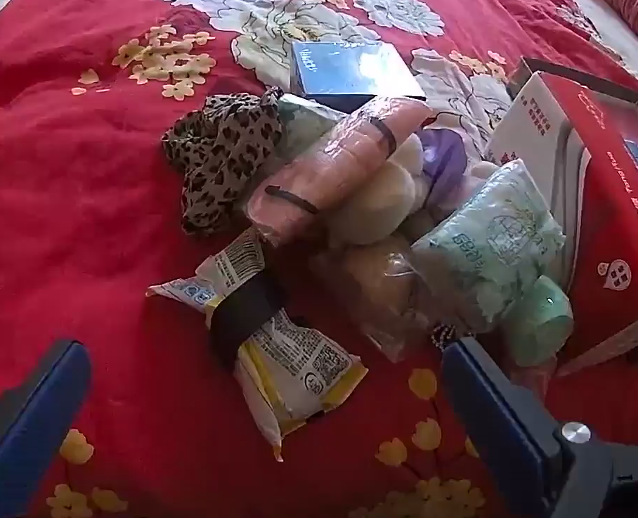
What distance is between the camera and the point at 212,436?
0.604ft

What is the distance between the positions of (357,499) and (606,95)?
1.620 feet

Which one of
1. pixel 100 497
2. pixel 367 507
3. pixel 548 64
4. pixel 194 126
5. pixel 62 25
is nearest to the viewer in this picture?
pixel 100 497

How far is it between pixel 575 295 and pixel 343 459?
0.513 feet

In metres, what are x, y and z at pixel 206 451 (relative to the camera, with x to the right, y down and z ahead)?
(-0.049, 0.090, 0.181)

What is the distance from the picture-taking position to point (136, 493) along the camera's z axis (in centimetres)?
16.9

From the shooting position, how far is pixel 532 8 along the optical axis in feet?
1.607

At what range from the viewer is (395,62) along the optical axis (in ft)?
0.850

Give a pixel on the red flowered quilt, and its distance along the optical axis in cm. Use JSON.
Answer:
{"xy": [7, 232], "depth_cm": 20.4}

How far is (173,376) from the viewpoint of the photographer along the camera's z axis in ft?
0.632

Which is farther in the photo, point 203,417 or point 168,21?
point 168,21

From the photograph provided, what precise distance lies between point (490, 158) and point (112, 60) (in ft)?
1.045

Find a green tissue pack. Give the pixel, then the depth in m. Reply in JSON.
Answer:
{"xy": [492, 247], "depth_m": 0.183}

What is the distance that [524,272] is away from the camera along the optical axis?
187 millimetres

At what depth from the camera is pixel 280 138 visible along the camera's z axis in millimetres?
206

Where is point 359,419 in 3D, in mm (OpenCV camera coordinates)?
(21, 79, 200)

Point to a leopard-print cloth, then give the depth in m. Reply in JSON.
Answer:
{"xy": [221, 155], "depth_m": 0.208}

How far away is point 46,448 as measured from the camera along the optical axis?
0.249ft

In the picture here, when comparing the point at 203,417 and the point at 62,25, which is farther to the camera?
the point at 62,25

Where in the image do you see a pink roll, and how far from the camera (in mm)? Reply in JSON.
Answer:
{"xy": [330, 169], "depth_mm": 183}

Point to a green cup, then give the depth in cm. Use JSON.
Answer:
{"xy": [544, 313], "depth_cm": 19.7}

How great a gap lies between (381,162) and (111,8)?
1.116 ft

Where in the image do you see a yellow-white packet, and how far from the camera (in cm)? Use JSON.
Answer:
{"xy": [281, 345], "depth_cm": 18.2}
